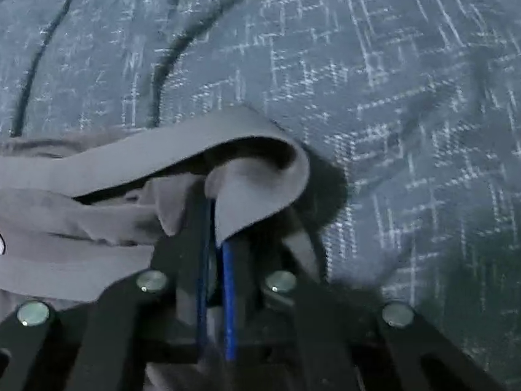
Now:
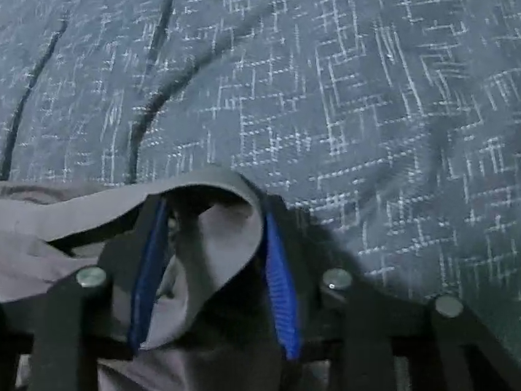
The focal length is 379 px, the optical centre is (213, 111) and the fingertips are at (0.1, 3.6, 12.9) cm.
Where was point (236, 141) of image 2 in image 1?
[267, 76]
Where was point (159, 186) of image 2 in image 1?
[186, 131]
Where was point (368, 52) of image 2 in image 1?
out of view
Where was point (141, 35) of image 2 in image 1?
out of view
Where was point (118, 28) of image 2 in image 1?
out of view
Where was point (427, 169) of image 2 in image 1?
[471, 98]
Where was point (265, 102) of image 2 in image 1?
[296, 37]
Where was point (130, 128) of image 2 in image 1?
[152, 70]
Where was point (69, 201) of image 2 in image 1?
[87, 152]
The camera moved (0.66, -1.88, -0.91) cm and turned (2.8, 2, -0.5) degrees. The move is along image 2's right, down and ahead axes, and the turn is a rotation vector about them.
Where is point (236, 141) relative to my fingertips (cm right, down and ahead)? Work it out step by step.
Match in image 1: (267, 76)
Lens distortion: small
Without the rotation = (267, 76) rotated by (-2.8, -2, 0.5) degrees = (254, 95)
Disparity in y = 95 - 141 = -46 px
Pixels from centre = 95 - 111 = -16 px
Depth = (focal length * move down - pixels from centre * move ahead) / disparity = (379 * (-1.88) - (-16) * (-0.91)) / (-46) = (-712.52 - 14.56) / (-46) = -727.08 / (-46) = 15.8 cm
Right of the camera = (x - centre x) * depth / focal length = (236 - 213) * 15.8 / 379 = 1.0 cm
Down from the camera = (y - centre y) * depth / focal length = (141 - 111) * 15.8 / 379 = 1.3 cm
Offset = (right, down, depth) - fingertips = (1.0, 1.3, 15.8) - (0.1, 3.6, 12.9) = (0.9, -2.3, 2.9) cm
Between the fingers? no
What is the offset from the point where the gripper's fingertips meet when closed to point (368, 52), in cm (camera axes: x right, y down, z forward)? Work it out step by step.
Match in image 1: out of view, so can't triangulate
Estimated depth ~ 15.2 cm
Right of the camera ~ 6.7 cm
Down from the camera ~ -2.5 cm
Offset = (right, down, depth) - fingertips = (6.7, -2.5, 15.2) - (0.1, 3.6, 12.9) = (6.6, -6.1, 2.3) cm
Between the fingers? no
